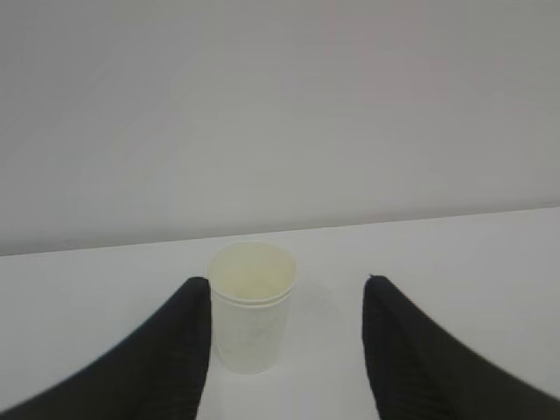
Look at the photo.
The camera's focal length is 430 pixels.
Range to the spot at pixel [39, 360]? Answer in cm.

approximately 34.9 centimetres

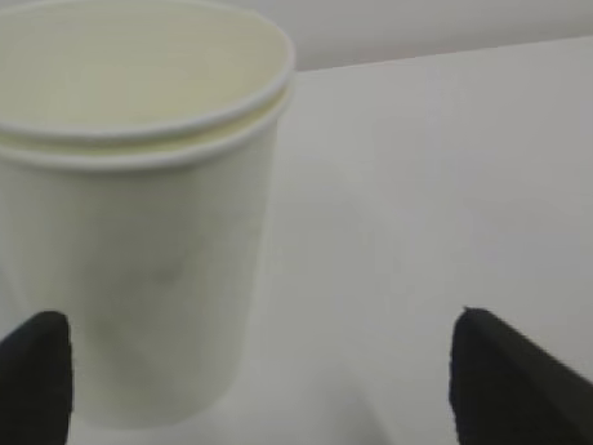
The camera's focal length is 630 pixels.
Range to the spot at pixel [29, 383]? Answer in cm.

approximately 9.8 centimetres

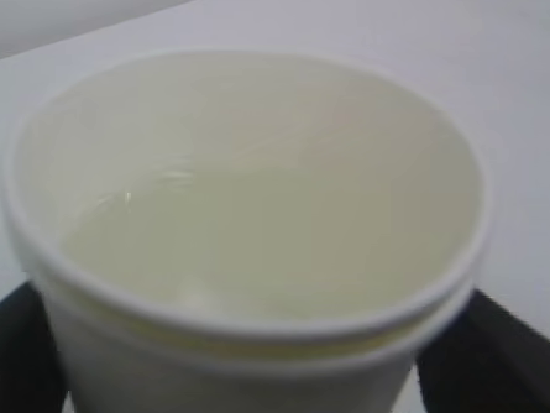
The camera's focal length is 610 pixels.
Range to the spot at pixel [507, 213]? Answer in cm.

approximately 23.5 centimetres

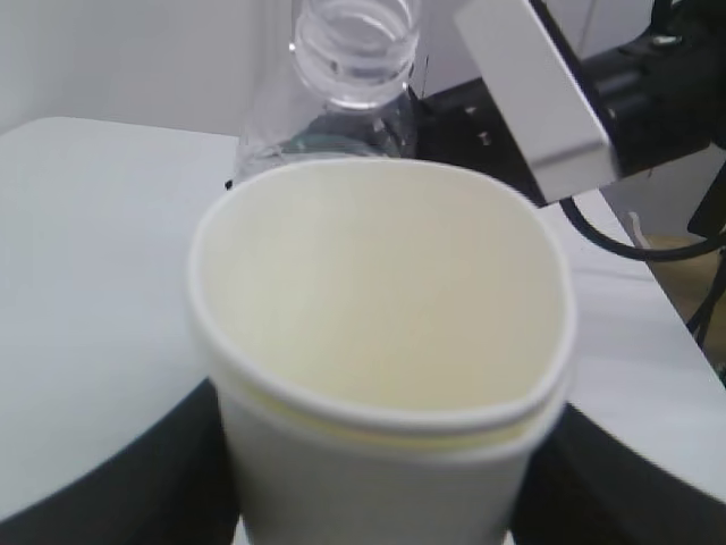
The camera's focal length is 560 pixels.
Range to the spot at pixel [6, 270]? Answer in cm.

approximately 34.7 centimetres

